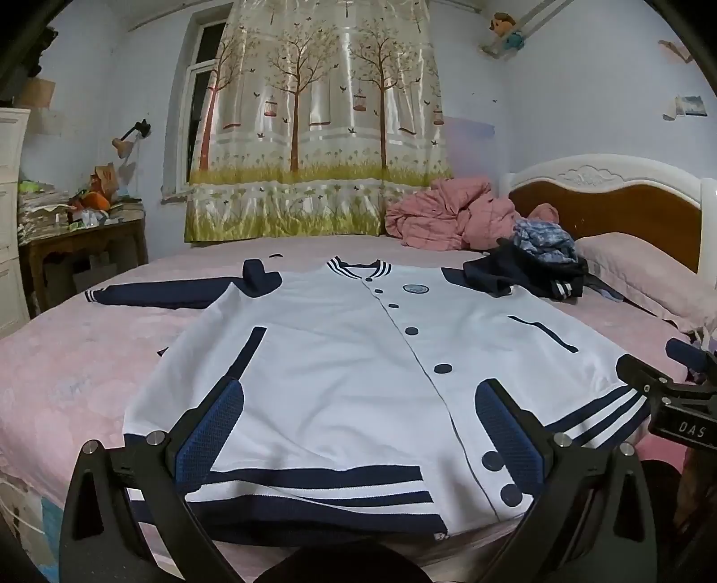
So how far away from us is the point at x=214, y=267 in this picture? about 0.82m
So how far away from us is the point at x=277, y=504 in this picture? about 0.11m
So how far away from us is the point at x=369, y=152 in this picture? about 1.32m
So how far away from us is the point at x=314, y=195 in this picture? about 1.41m
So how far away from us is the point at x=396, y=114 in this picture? about 1.28m
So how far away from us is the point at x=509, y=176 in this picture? about 1.42m
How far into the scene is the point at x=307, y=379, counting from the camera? about 0.25m
